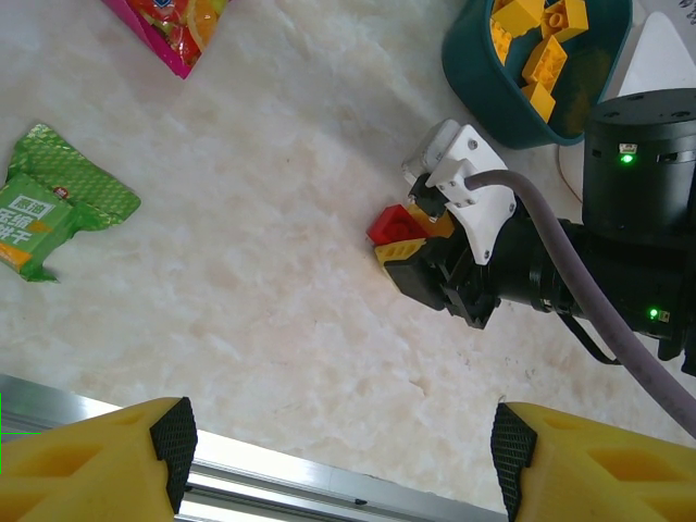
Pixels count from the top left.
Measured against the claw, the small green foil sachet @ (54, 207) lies left.
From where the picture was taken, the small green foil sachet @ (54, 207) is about 9 in away.
